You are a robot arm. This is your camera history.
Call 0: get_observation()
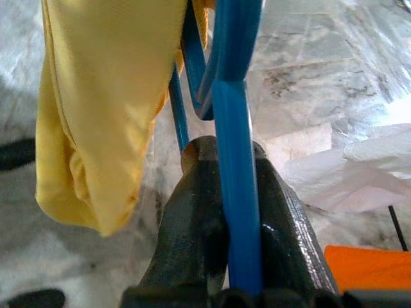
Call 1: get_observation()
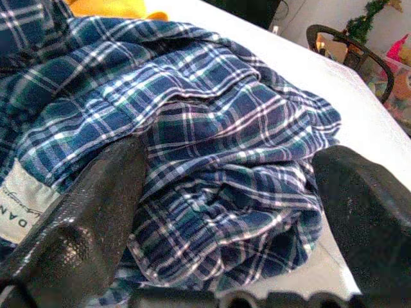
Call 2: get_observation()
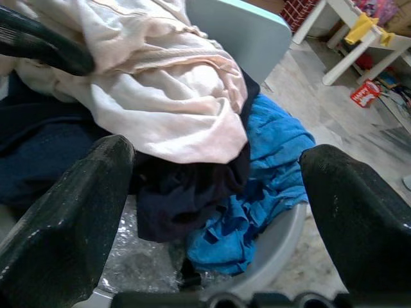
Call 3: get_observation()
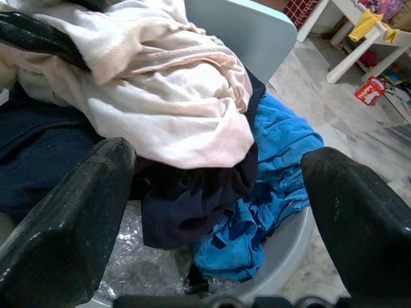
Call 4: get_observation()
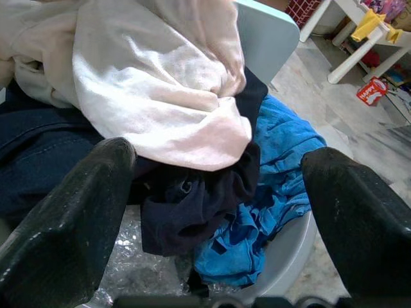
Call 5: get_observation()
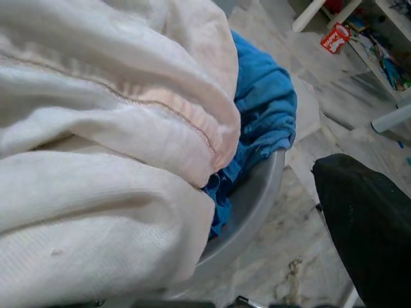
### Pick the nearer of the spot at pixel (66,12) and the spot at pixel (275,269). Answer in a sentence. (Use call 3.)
Looking at the spot at pixel (66,12) and the spot at pixel (275,269), the camera sits closer to the spot at pixel (66,12).

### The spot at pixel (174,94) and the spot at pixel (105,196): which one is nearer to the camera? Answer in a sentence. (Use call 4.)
The nearer to the camera, of the spot at pixel (174,94) and the spot at pixel (105,196), is the spot at pixel (105,196).

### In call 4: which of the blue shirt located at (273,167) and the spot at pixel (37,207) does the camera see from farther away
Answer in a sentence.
Seen from the camera, of the blue shirt located at (273,167) and the spot at pixel (37,207) the further one is the blue shirt located at (273,167).

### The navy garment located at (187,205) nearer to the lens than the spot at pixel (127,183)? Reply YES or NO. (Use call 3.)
NO

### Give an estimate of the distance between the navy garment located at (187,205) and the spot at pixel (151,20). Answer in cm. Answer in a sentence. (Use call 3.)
The estimated distance from the spot at pixel (151,20) to the navy garment located at (187,205) is 13.0 cm.

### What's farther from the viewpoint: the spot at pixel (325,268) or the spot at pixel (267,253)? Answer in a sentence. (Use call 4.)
Between the spot at pixel (325,268) and the spot at pixel (267,253), the more distant from the lens is the spot at pixel (325,268).

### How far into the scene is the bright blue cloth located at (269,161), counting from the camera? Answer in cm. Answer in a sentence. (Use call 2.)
The bright blue cloth located at (269,161) appears at a camera distance of 29.1 cm.

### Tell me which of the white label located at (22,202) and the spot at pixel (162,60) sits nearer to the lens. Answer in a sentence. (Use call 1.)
Between the white label located at (22,202) and the spot at pixel (162,60), the one more in the foreground is the white label located at (22,202).

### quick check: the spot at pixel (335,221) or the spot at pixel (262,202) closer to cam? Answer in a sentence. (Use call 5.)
Between the spot at pixel (262,202) and the spot at pixel (335,221), the nearer to the camera turns out to be the spot at pixel (335,221).

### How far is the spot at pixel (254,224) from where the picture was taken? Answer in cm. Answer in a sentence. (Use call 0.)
The distance between the camera and the spot at pixel (254,224) comes out to 6.0 cm.

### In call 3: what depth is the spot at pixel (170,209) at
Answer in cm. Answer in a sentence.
Measured from the camera, the spot at pixel (170,209) is 18.2 cm away.

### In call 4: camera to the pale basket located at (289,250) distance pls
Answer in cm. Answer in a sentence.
As far as I can tell, the pale basket located at (289,250) is 25.9 cm from the camera.

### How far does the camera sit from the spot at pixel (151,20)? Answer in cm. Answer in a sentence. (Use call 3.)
From where the picture was taken, the spot at pixel (151,20) is about 17.8 cm away.

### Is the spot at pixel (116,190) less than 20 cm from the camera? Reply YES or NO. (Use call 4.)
YES

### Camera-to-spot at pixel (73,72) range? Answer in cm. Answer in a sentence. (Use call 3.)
The scene depth at the spot at pixel (73,72) is 18.1 cm.

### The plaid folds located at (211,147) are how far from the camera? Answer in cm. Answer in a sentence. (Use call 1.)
The estimated depth of the plaid folds located at (211,147) from the camera is 12.0 cm.

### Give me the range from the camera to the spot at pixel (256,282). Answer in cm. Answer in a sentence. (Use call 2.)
From the lens, the spot at pixel (256,282) is about 23.4 cm away.

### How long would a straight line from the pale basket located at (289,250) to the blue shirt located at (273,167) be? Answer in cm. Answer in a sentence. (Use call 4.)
The 3D distance between the pale basket located at (289,250) and the blue shirt located at (273,167) comes to 8.3 cm.

